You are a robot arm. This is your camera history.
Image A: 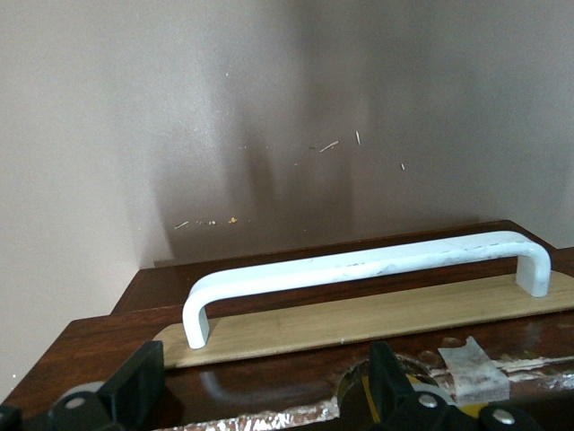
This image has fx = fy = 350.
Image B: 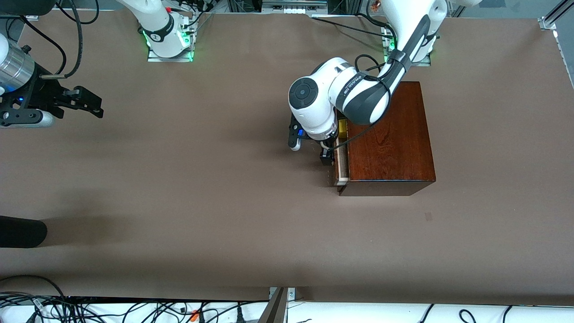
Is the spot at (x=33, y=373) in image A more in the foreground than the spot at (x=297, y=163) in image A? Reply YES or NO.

YES

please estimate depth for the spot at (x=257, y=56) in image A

10.0in

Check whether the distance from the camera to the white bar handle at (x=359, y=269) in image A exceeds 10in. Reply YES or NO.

NO

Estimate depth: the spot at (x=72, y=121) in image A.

10.4in

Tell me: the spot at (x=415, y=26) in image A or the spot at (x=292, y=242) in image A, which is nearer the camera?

The spot at (x=415, y=26) in image A

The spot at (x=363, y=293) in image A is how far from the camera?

7.8in

